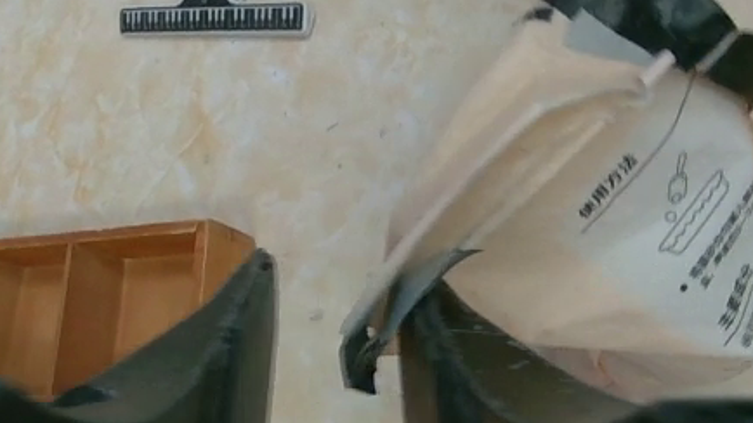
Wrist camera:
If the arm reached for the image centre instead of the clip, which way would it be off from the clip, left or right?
right
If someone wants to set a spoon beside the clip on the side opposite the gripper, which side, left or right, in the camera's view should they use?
left
